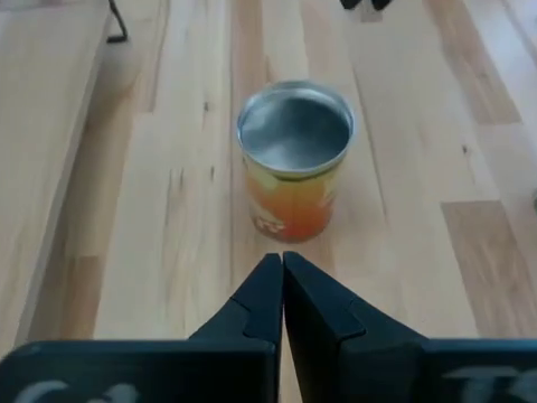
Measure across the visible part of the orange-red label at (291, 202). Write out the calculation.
Real size: about 5.2 cm
Opposite edges: (250, 200), (331, 205)
Size in the image = sqrt((331 - 250)^2 + (205 - 200)^2) = 81 px
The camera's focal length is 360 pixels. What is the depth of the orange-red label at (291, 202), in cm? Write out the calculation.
Depth = focal length * real size / size in the image = 360 * 5.2 / 81 = 23.1 cm
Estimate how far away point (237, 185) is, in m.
0.30
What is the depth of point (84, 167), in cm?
32.4
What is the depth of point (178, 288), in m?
0.26
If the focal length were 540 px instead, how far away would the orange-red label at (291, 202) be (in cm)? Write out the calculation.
Depth = focal length * real size / size in the image = 540 * 5.2 / 81 = 34.7 cm
